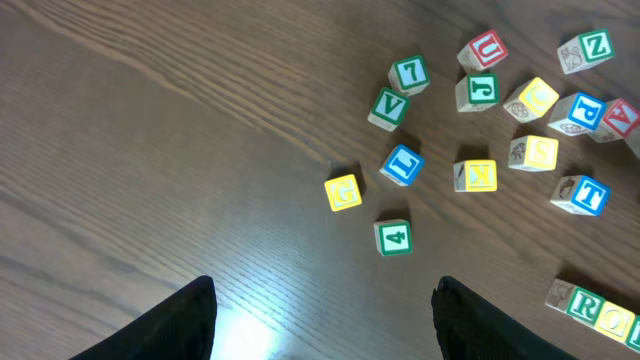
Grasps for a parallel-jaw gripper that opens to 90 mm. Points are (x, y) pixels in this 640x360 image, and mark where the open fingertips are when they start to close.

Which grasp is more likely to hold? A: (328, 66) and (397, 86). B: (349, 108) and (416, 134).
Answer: B

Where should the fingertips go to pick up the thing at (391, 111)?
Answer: [[364, 101], [409, 124]]

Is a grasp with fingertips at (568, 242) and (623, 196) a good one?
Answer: No

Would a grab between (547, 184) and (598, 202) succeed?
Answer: Yes

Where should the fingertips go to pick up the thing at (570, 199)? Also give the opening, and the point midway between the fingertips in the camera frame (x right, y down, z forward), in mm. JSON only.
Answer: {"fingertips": [[558, 161], [596, 224]], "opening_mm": 75, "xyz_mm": [264, 13, 333]}

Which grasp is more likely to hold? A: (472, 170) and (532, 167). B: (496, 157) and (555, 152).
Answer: B

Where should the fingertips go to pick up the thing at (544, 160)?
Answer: [[491, 154], [560, 161]]

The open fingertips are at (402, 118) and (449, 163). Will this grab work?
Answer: No

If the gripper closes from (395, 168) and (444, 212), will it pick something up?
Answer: No

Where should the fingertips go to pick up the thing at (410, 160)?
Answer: [[377, 152], [419, 181]]

